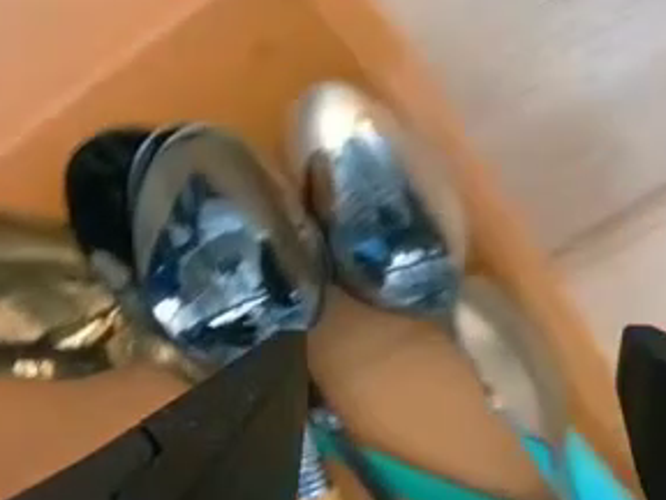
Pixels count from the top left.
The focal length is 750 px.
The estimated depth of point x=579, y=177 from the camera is 180 mm.
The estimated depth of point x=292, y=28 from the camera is 176 mm.
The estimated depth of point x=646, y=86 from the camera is 173 mm.
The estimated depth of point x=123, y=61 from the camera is 181 mm.
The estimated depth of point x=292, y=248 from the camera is 161 mm.
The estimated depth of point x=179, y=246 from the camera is 154 mm.
